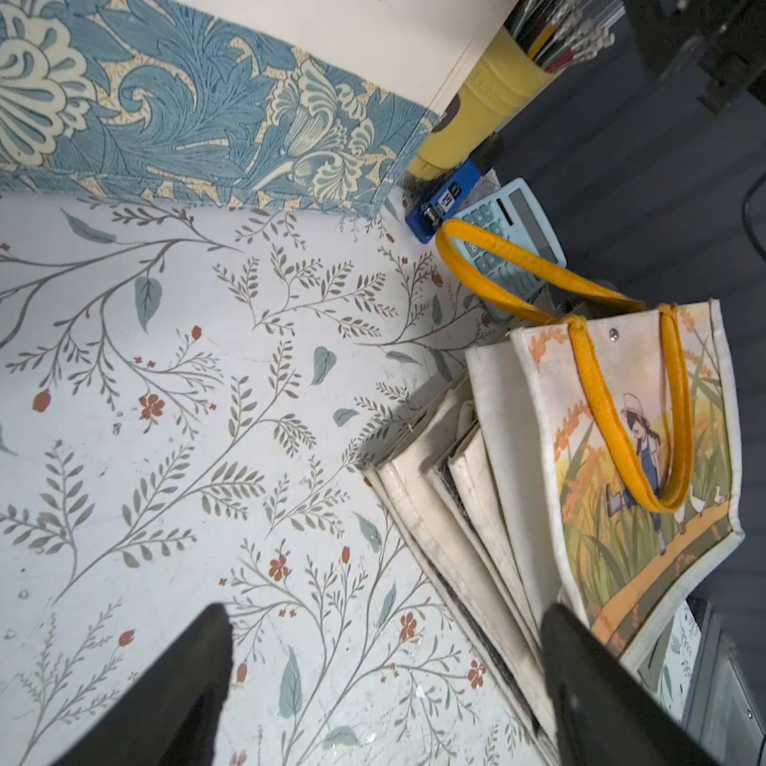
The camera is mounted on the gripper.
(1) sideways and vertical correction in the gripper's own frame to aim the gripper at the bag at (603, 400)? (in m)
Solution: 0.171 m right, then 0.076 m down
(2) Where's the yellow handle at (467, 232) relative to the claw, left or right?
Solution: right
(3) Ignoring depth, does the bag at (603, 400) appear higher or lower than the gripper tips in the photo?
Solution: higher
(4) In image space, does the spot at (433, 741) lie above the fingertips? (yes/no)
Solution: no
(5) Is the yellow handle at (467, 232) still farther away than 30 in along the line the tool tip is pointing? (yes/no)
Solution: no
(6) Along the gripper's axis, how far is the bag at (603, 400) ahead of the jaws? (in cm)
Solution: 23.1 cm
